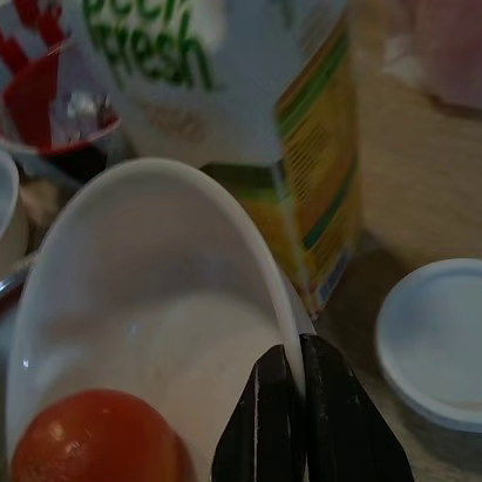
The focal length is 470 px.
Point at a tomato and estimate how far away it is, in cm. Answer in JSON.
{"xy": [96, 469], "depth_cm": 13.8}
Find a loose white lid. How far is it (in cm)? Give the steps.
Location: (475, 344)
Edge pixels: (475, 259), (475, 432)
Span in the image = 432 − 259 = 173 px
Actual span ≈ 7.0 cm
Depth = focal length × actual span ÷ span in the image = 470 × 7.0 ÷ 173 = 19.0 cm
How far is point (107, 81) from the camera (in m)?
0.16
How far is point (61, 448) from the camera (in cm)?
14.0
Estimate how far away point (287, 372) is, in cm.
8.9
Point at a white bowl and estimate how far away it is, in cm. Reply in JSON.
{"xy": [137, 269], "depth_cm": 16.9}
